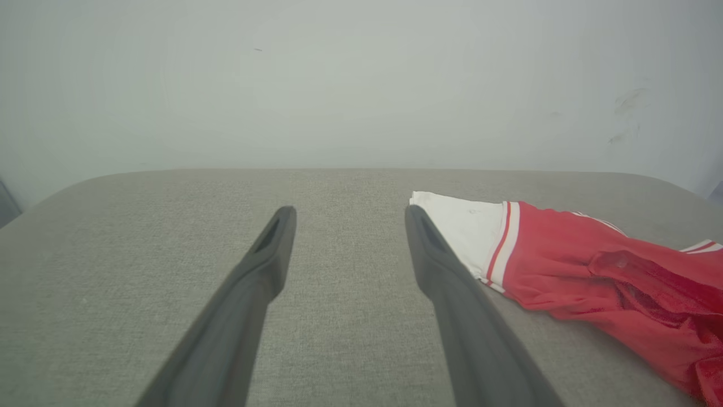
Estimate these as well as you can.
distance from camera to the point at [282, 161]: 607 millimetres
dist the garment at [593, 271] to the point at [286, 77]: 537 millimetres
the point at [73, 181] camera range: 580 millimetres
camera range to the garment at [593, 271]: 238 millimetres
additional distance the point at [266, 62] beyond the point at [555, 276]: 263 millimetres
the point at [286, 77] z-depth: 523 millimetres
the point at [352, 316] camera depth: 212 millimetres
